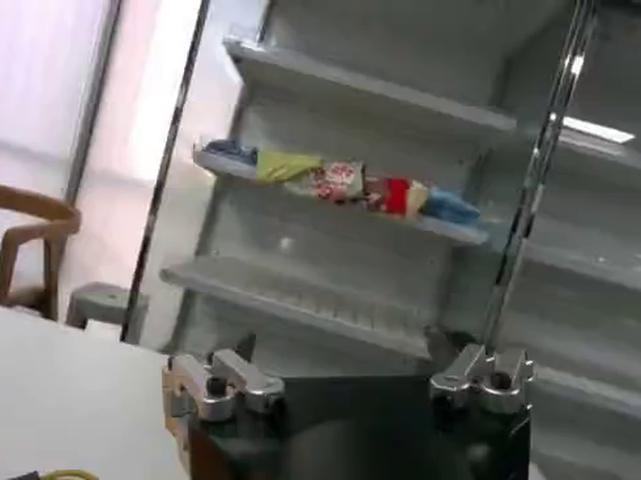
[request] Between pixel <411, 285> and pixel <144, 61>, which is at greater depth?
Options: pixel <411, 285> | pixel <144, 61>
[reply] pixel <144, 61>
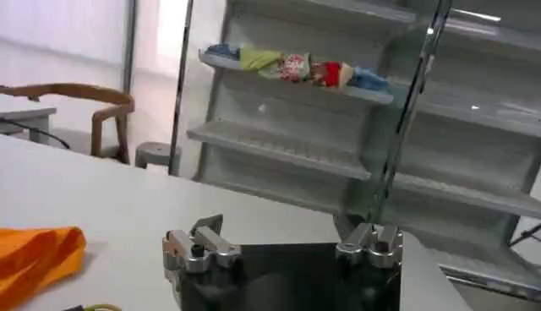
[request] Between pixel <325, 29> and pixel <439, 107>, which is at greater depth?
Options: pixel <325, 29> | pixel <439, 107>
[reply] pixel <325, 29>
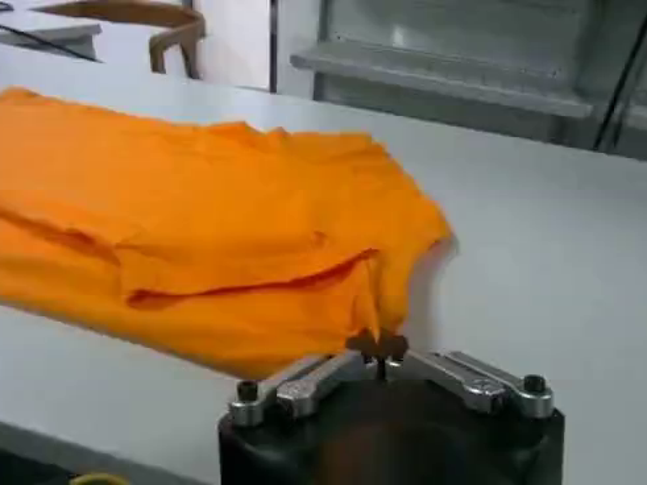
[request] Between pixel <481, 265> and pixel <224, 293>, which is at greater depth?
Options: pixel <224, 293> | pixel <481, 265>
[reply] pixel <481, 265>
